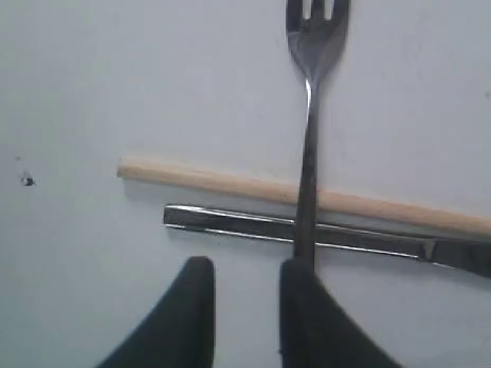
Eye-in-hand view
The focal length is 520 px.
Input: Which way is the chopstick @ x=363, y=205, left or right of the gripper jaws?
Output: The chopstick @ x=363, y=205? right.
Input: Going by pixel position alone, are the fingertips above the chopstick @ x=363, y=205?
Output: No.
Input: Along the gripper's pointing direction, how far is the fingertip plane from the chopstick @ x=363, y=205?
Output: Around 10.4 centimeters forward.
